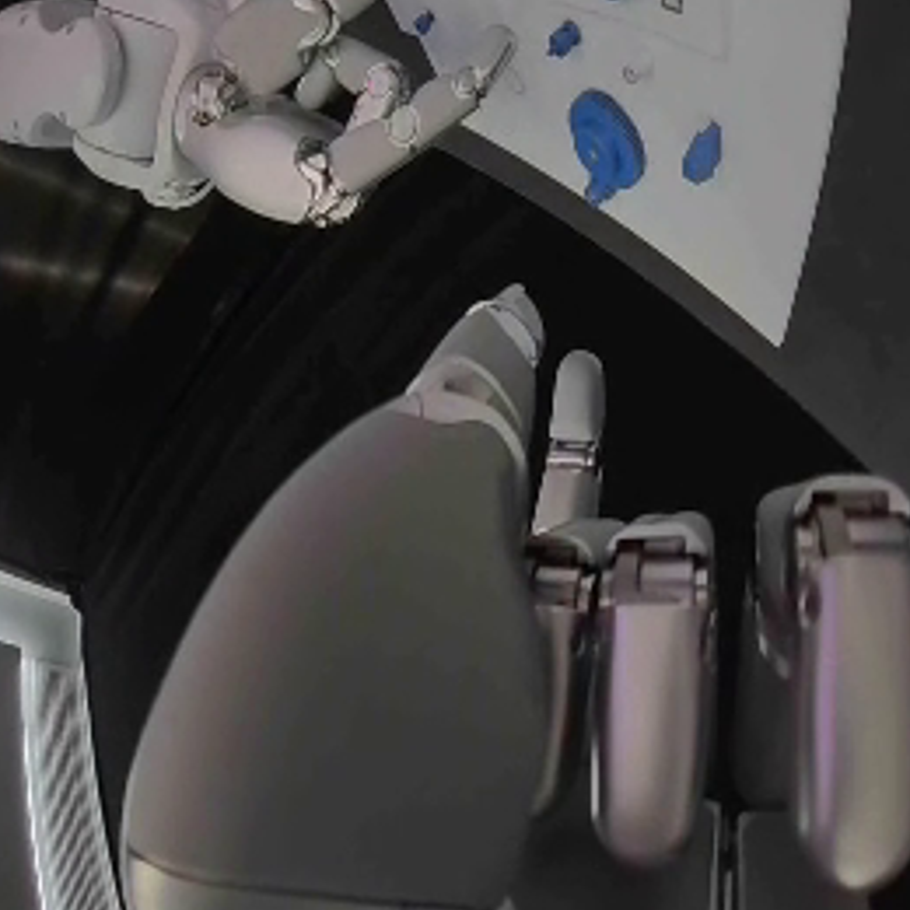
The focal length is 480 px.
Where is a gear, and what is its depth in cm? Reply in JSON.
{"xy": [596, 155], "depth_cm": 28.1}
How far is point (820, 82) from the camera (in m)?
0.13
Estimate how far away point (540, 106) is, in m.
0.32
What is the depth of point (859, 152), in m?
0.14
